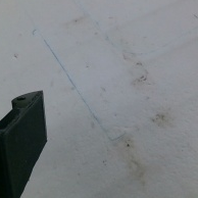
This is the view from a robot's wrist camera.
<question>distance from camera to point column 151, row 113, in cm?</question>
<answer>18.4cm</answer>
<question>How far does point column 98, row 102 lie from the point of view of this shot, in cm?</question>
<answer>19.4cm</answer>
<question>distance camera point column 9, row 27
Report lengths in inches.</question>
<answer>9.8in</answer>
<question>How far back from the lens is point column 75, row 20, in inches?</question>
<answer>9.7in</answer>
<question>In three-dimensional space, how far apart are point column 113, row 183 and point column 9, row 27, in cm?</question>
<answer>20.1cm</answer>
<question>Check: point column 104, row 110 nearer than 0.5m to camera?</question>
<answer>yes</answer>
